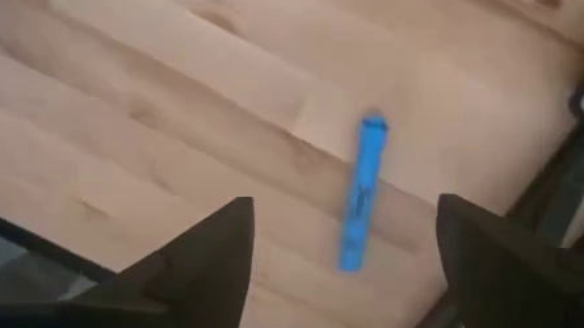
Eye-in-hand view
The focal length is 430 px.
(1) need to line the fingers up with the lone blue marker, which way, left or right?
Solution: right
